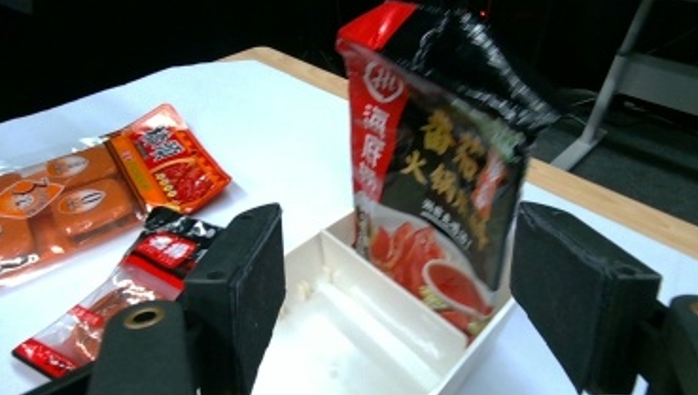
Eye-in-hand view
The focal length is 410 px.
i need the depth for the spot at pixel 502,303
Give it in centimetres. Roughly 21.4 centimetres
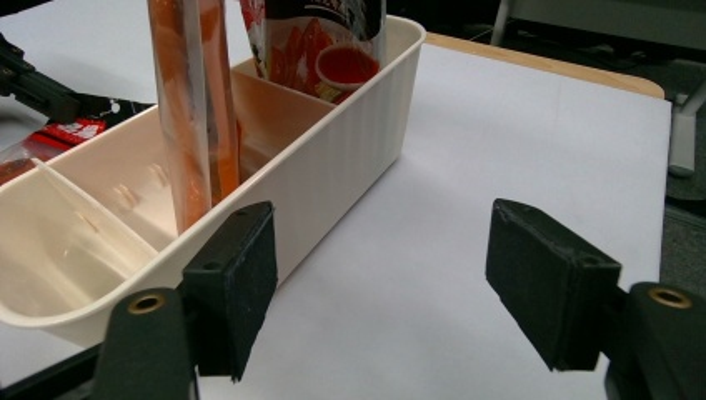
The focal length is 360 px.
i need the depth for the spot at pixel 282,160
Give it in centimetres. Roughly 14.2 centimetres
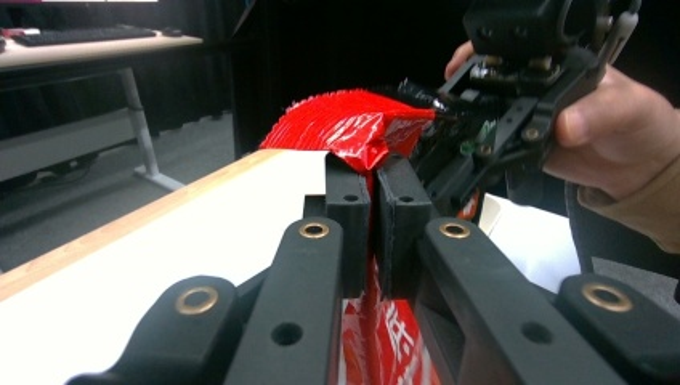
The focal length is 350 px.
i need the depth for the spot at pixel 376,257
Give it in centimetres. Roughly 9.5 centimetres
